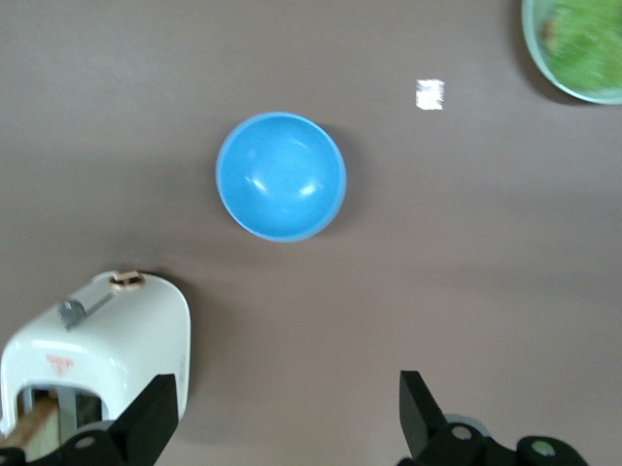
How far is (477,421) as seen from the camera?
0.532 m

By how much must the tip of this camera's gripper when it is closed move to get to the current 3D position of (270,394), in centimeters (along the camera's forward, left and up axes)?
(36.9, 5.1, -16.2)

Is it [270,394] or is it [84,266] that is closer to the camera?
[84,266]

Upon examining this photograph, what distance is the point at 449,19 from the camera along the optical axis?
1.298ft

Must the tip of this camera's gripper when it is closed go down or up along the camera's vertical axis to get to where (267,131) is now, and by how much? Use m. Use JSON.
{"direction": "up", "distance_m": 0.176}

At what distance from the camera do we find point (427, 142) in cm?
43.1

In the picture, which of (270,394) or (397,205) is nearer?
(397,205)

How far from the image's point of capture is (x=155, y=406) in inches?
5.10

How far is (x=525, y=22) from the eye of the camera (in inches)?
14.80

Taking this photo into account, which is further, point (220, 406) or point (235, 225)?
point (220, 406)

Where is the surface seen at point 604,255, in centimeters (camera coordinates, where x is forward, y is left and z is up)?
(45.9, -35.8, -2.3)

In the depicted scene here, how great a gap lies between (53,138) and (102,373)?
0.942ft

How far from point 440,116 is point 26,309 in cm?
59.1

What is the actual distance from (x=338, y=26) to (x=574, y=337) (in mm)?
486

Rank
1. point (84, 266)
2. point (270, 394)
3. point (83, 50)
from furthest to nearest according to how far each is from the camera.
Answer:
point (270, 394) → point (84, 266) → point (83, 50)

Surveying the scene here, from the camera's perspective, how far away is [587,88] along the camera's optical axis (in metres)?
0.386

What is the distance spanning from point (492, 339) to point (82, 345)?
476 mm

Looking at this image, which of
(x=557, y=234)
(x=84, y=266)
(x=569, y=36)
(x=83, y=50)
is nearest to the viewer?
(x=569, y=36)

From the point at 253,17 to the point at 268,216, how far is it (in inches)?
8.45

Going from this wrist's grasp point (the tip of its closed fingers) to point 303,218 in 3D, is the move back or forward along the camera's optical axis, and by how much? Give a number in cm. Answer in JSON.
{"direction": "forward", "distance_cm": 26.7}

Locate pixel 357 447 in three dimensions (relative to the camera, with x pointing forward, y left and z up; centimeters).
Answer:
(55.3, -6.4, -31.0)

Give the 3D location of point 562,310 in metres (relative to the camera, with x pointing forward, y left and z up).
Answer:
(0.481, -0.320, -0.094)

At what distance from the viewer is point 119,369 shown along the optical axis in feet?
1.153

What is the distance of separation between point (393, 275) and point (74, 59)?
17.68 inches

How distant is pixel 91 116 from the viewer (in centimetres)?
43.7

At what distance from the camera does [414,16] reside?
1.301 ft

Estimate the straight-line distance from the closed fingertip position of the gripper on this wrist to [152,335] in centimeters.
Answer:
28.8
